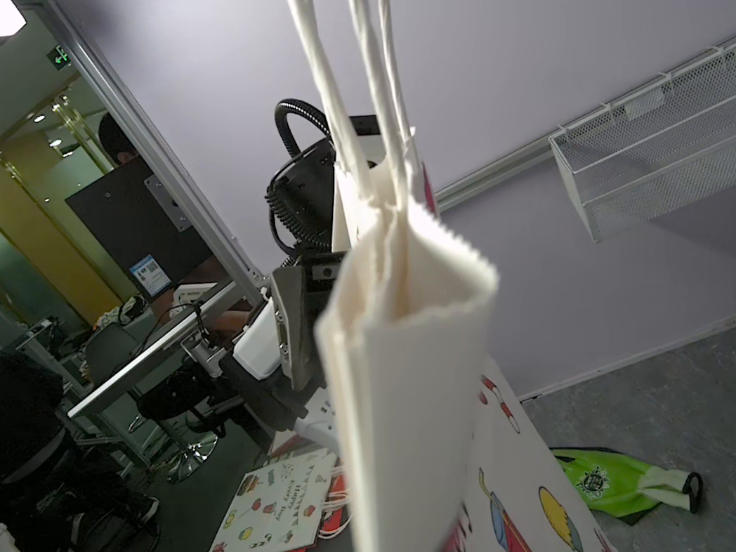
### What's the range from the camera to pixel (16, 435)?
2.386 metres

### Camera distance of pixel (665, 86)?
0.611 metres

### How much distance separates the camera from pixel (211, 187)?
0.832 metres

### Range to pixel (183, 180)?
0.824 metres

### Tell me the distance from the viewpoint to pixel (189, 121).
0.784 metres

